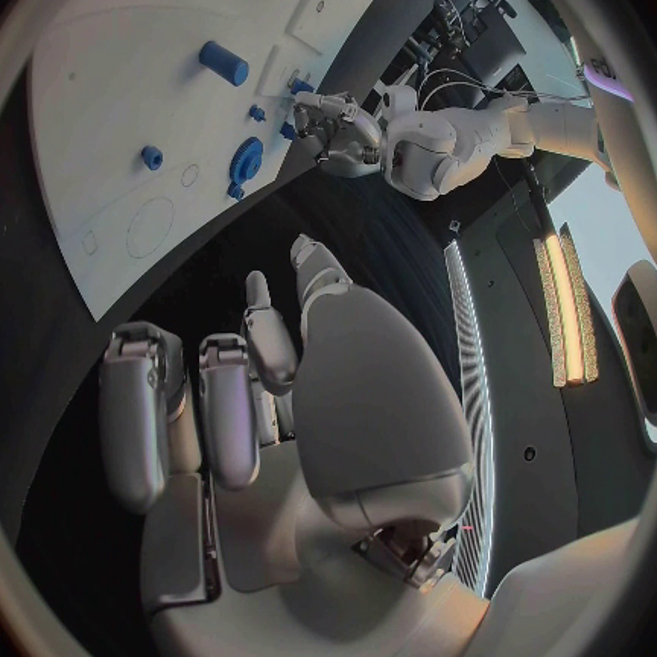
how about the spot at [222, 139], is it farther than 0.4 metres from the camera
nope
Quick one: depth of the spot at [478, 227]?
In this image, the depth of the spot at [478, 227] is roughly 2.29 metres.
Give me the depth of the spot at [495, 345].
The camera sees the spot at [495, 345] at a depth of 1.34 metres.
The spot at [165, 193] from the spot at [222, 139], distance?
The actual distance between the spot at [165, 193] and the spot at [222, 139] is close to 0.08 metres.
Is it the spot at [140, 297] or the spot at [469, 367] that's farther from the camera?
Checking the spot at [140, 297] against the spot at [469, 367], the farther from the camera turns out to be the spot at [469, 367].
